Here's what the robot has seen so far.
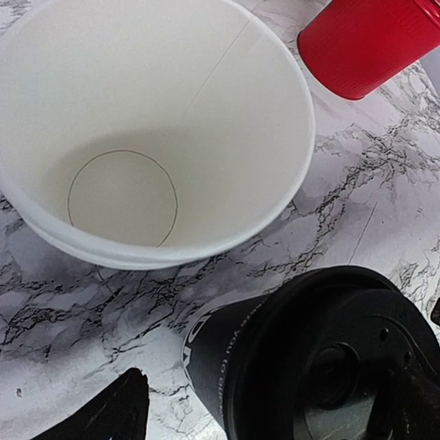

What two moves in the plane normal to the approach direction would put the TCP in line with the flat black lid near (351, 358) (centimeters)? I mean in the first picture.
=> Move 2.5cm right and 1.5cm up.
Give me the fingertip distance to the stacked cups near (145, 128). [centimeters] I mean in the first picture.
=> roughly 12.9cm
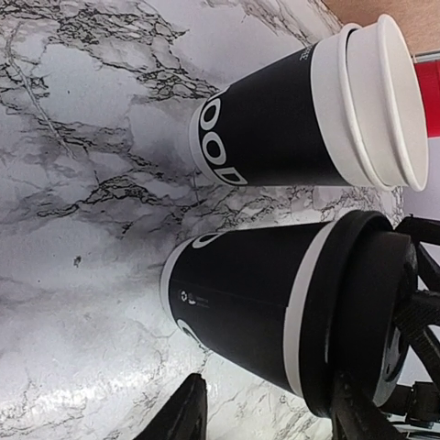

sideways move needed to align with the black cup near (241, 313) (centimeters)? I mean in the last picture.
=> Maybe 1.0cm left.
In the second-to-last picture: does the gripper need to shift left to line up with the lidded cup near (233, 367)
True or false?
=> True
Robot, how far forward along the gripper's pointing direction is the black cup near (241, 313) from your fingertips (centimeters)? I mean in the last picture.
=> About 2.6cm along the axis.
